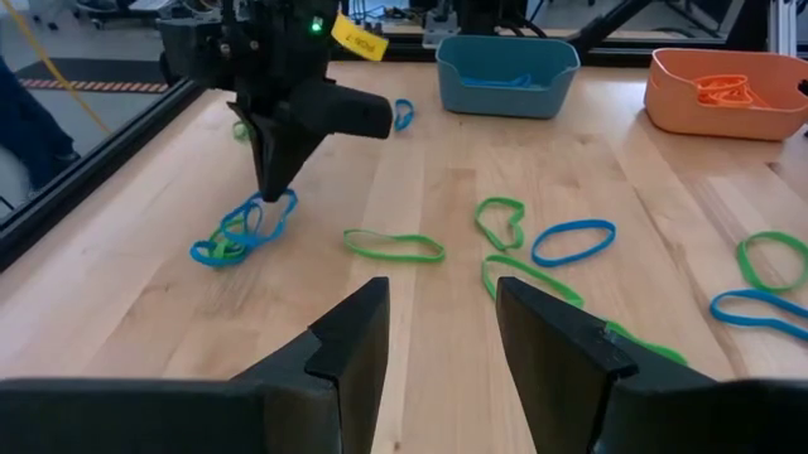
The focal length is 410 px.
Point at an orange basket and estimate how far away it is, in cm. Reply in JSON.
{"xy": [722, 93], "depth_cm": 42.0}
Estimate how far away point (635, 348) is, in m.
0.068
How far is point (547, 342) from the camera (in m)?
0.078
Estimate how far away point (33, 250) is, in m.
0.311
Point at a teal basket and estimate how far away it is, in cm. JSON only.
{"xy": [506, 76], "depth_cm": 52.0}
